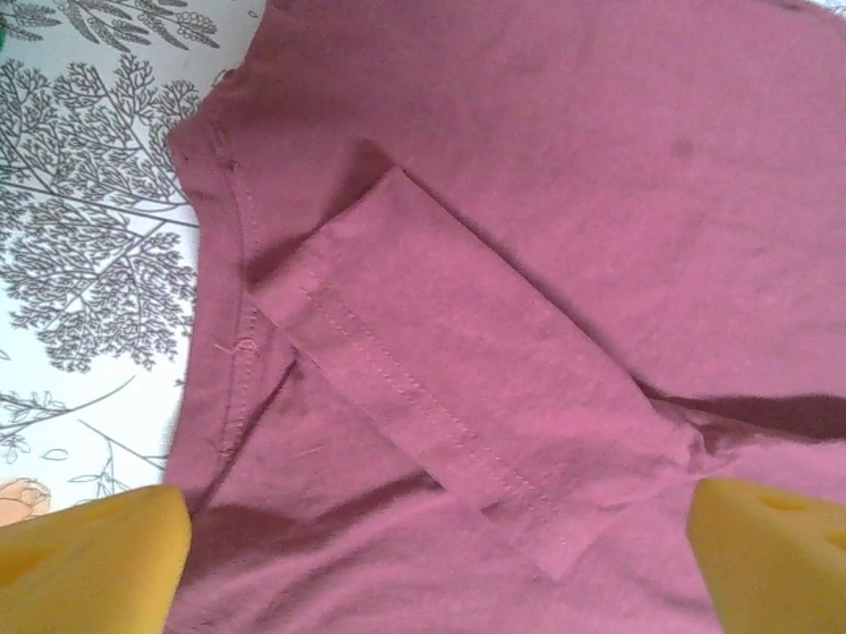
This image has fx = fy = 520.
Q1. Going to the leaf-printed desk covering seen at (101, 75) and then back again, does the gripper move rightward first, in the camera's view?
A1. No

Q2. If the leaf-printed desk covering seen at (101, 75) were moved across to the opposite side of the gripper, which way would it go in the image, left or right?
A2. Right

